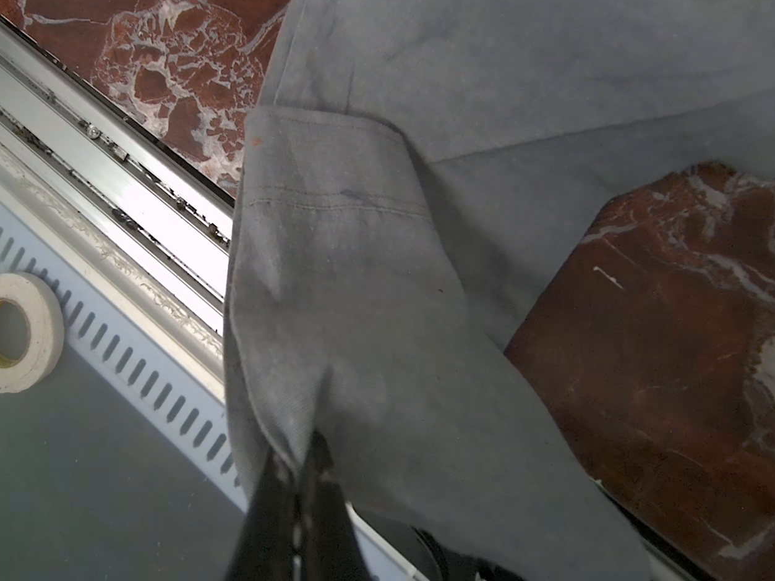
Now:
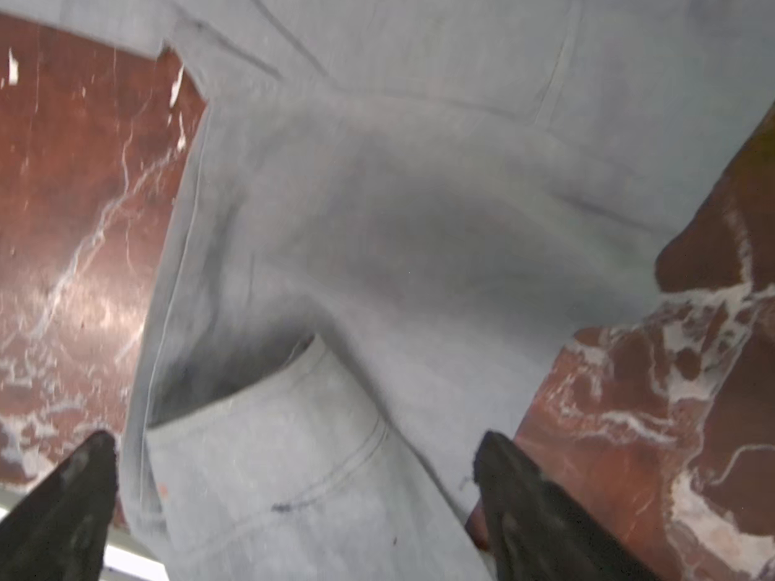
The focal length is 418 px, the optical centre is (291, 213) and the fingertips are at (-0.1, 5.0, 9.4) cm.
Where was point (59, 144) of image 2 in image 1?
out of view
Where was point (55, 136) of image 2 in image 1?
out of view
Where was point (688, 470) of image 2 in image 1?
out of view
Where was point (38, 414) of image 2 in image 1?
[226, 110]
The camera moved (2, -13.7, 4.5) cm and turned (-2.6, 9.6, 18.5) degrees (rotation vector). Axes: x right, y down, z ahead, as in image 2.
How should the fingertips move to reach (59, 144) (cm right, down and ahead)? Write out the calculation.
Match in image 1: out of view, so can't triangulate
Depth by eye ≈ 19.0 cm
Right of the camera ≈ -10.5 cm
Down from the camera ≈ -2.9 cm
From the fingertips = (right, down, depth) − fingertips = (-10.5, -2.9, 19.0) − (-0.1, 5.0, 9.4) = (-10.4, -7.9, 9.6) cm
Is that point where the fingertips would close? no
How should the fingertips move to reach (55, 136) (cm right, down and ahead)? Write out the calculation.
Match in image 1: out of view, so can't triangulate
Depth by eye ≈ 19.0 cm
Right of the camera ≈ -10.7 cm
Down from the camera ≈ -3.3 cm
From the fingertips = (right, down, depth) − fingertips = (-10.7, -3.3, 19.0) − (-0.1, 5.0, 9.4) = (-10.6, -8.3, 9.6) cm
Is that point where the fingertips would close? no
